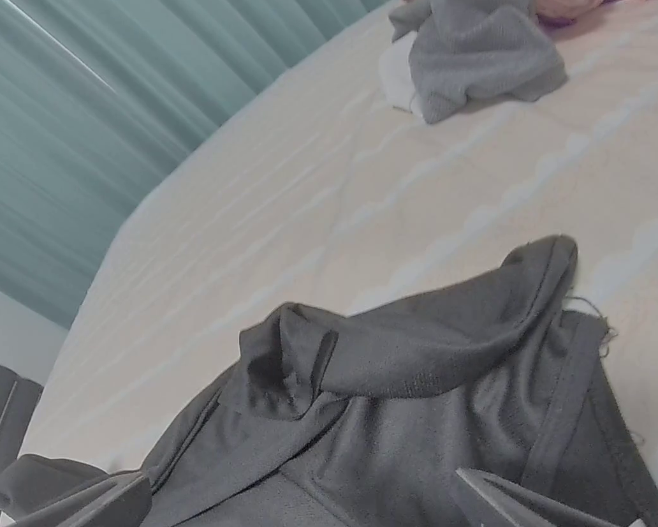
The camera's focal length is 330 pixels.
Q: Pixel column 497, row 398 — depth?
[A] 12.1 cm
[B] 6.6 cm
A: A
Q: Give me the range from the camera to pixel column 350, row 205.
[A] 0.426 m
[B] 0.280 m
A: B
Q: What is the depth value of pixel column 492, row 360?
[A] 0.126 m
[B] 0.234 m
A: A
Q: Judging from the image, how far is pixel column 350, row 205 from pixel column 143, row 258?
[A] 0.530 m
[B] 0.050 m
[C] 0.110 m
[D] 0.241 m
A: A
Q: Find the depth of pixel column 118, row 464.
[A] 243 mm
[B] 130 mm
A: A
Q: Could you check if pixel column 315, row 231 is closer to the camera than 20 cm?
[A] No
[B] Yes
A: A
